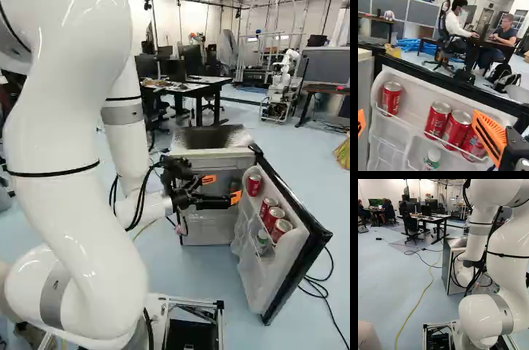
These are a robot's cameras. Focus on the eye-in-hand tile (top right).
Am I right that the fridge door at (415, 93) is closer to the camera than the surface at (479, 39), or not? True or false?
true
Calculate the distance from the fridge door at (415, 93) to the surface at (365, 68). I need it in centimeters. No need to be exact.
20 centimeters
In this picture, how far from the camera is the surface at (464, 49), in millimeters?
2416 millimeters
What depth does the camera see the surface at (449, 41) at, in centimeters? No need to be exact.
231 centimeters
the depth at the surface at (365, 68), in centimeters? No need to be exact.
43 centimeters
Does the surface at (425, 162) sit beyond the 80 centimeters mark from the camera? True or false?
false
